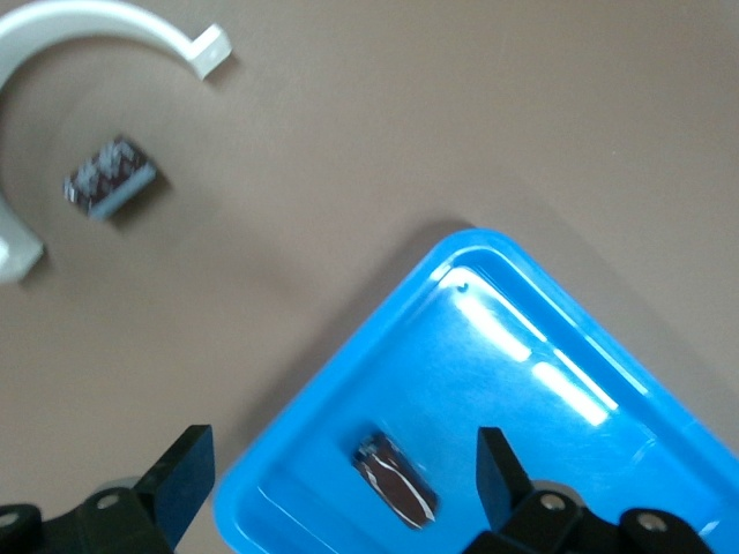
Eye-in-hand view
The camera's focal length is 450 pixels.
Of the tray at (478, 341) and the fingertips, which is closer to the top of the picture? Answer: The tray at (478, 341).
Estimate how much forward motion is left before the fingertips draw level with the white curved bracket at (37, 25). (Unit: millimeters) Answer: 107 mm.
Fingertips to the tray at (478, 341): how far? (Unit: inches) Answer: 6.6 in.
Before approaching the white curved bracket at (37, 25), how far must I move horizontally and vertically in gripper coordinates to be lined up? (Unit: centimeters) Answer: Left by 18.1 cm, up by 20.0 cm.
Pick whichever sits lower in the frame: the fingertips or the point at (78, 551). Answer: The point at (78, 551).
